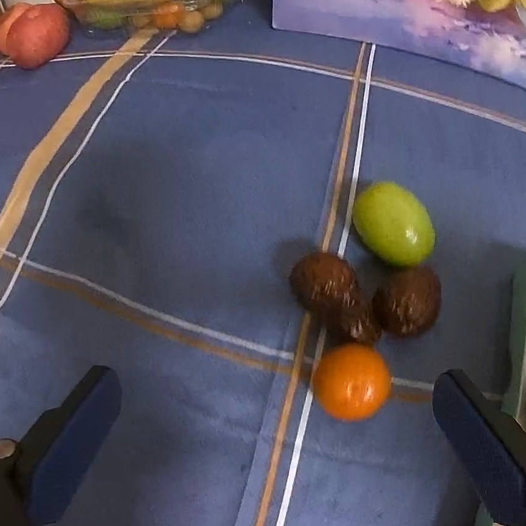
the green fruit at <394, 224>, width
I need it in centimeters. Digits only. 5.0
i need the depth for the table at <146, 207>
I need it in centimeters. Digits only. 22.3
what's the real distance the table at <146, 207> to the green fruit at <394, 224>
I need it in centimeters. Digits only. 14.6
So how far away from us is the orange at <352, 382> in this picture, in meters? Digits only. 0.153
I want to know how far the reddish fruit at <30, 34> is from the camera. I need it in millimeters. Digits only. 279
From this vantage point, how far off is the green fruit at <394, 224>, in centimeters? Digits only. 18.3
